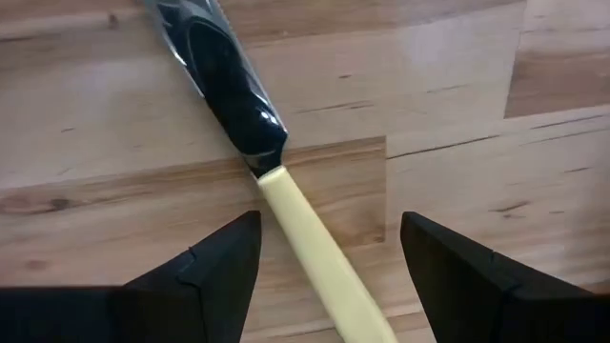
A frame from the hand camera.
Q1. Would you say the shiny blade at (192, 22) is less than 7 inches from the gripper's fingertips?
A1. Yes

